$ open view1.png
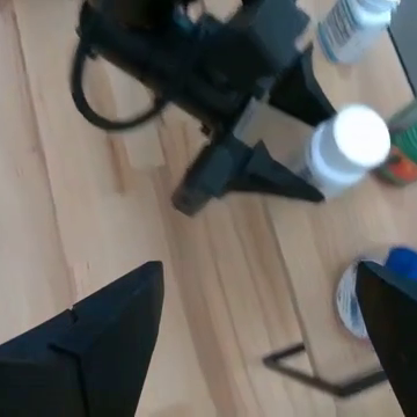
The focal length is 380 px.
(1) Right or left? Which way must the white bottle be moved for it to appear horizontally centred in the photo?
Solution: left
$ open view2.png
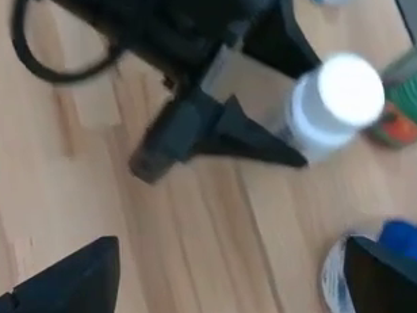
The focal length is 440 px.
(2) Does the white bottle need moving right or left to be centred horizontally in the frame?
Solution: left
